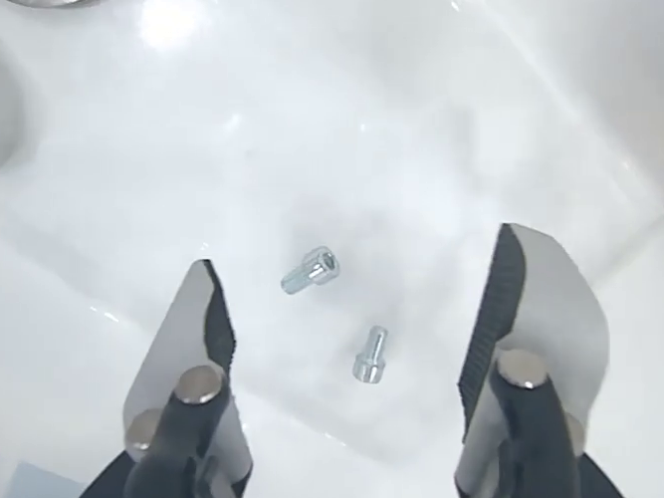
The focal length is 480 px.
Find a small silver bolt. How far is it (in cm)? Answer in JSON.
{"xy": [319, 266], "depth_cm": 18.7}
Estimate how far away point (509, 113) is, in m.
0.17
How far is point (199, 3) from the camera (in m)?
0.15
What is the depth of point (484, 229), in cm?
18.7
